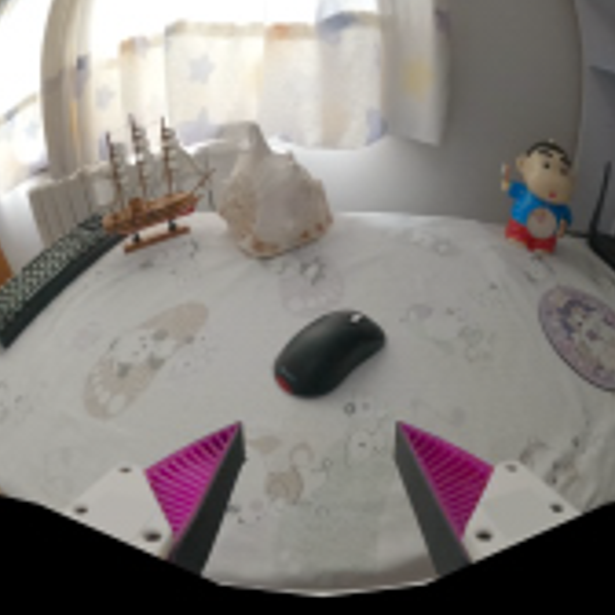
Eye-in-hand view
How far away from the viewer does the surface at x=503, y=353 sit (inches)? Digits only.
12.7
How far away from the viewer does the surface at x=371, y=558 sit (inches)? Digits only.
6.8
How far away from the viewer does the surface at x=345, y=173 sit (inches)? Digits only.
30.7
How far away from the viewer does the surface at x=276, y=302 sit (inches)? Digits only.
15.9
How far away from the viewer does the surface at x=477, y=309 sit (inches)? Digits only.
15.2
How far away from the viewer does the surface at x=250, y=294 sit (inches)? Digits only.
16.3
